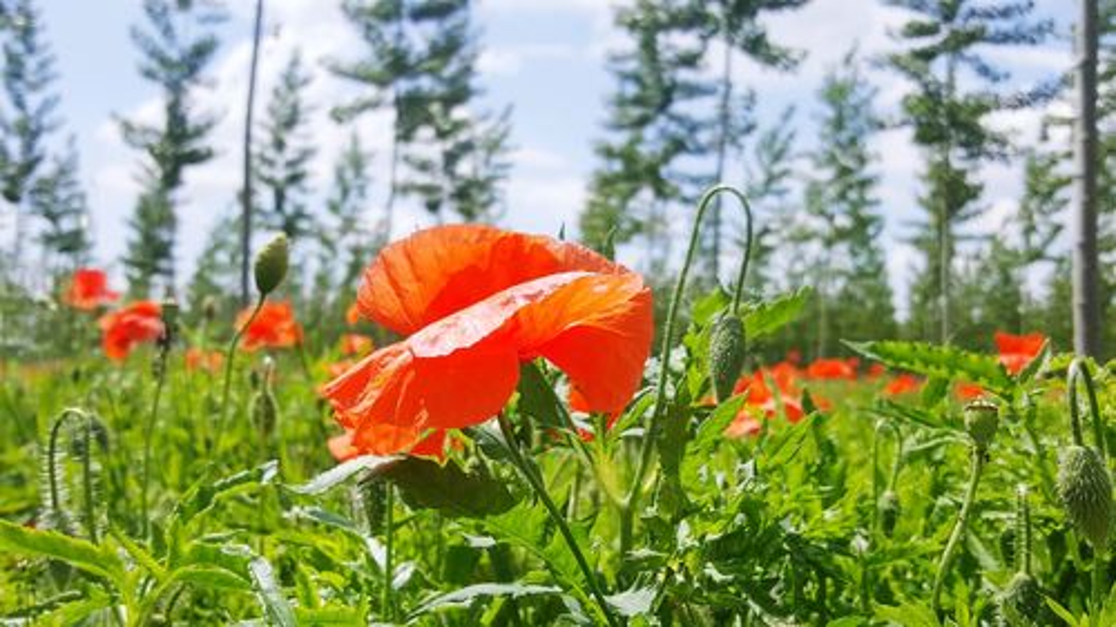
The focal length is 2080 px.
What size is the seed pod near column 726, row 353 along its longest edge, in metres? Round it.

0.02

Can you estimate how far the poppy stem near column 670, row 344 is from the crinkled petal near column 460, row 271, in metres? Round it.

0.05

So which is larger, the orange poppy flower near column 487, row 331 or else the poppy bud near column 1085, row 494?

orange poppy flower

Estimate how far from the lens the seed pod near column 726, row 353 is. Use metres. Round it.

0.51

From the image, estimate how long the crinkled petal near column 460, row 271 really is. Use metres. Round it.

0.06

